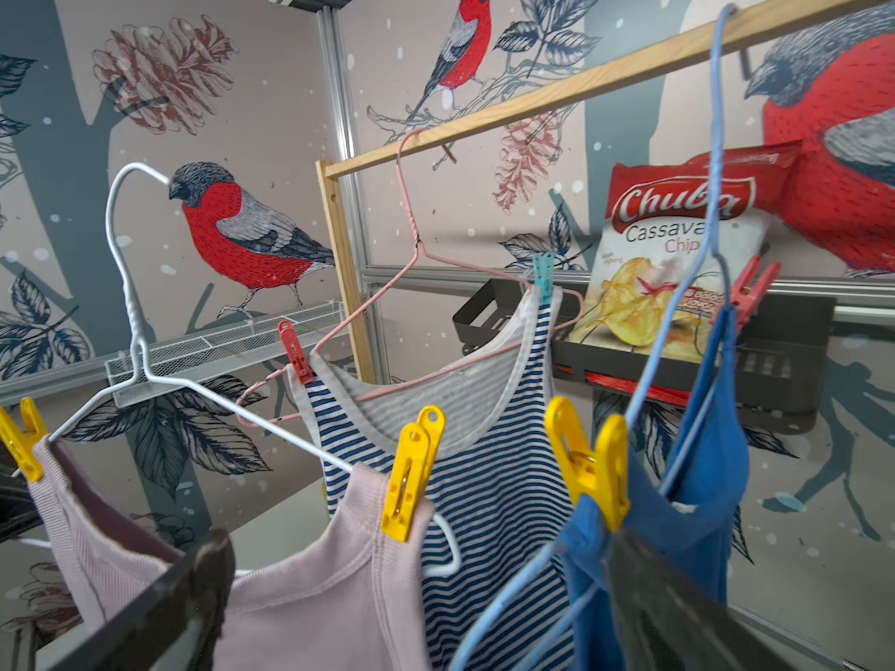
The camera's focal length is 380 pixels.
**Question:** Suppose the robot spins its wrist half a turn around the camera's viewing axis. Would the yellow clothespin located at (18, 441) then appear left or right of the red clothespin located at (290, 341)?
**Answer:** Right

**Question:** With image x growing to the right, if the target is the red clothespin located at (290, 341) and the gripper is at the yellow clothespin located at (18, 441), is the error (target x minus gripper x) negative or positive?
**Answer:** Positive

